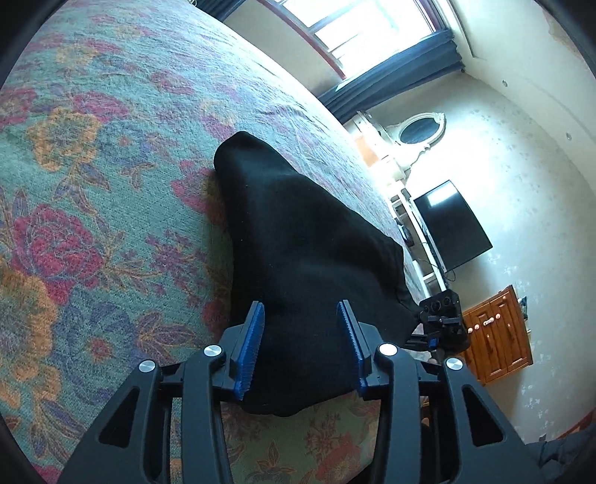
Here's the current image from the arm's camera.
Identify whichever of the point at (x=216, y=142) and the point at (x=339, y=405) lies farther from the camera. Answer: The point at (x=216, y=142).
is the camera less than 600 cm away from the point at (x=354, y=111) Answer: Yep.
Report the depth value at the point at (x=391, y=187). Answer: About 214.7 cm.
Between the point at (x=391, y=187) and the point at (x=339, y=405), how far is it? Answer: About 230.9 cm.
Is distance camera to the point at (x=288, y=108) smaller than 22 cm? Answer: Nope.
